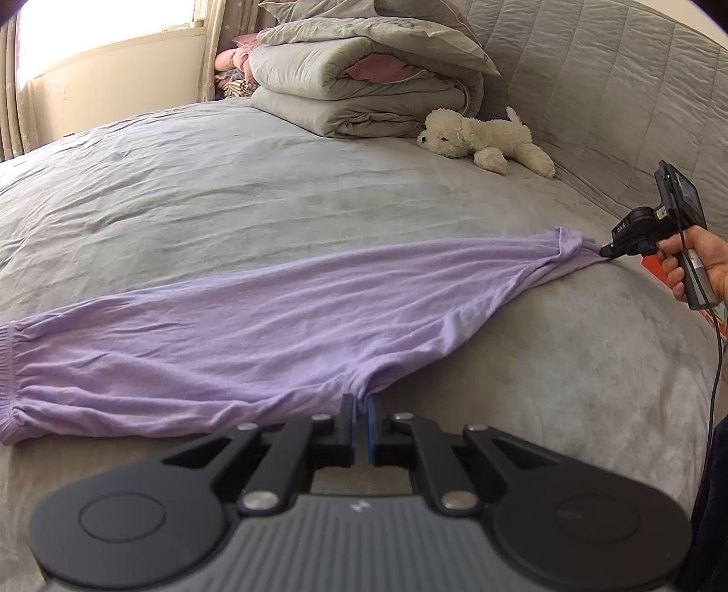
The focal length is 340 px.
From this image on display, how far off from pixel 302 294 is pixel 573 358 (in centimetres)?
23.6

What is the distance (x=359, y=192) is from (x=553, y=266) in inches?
10.66

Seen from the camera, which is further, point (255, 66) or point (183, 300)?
point (255, 66)

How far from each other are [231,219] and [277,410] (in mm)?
266

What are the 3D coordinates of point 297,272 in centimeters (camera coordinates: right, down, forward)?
(-5.1, -4.1, 27.9)

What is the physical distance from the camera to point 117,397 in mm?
164

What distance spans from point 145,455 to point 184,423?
3.3cm

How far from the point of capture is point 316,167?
0.50 meters

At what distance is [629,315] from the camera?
12.58 inches

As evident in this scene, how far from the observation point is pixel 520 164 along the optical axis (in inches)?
27.06

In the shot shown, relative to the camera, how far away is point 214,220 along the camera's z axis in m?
0.35

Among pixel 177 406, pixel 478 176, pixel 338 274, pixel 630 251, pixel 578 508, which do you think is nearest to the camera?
pixel 578 508

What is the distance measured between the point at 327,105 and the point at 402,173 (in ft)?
0.99

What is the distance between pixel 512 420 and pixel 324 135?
26.97 inches

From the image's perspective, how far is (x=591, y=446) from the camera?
188 mm

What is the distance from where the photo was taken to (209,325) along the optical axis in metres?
0.23

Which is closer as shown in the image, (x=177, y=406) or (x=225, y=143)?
(x=177, y=406)

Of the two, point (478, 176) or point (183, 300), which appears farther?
point (478, 176)

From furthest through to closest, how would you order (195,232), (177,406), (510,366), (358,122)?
(358,122) > (195,232) > (510,366) > (177,406)

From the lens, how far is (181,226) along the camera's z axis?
13.30 inches

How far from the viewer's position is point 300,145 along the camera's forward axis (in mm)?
598

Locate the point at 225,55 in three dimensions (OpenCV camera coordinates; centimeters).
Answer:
(-79.7, -158.3, 145.2)

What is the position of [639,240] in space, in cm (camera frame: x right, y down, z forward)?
(38.2, -11.1, 33.9)
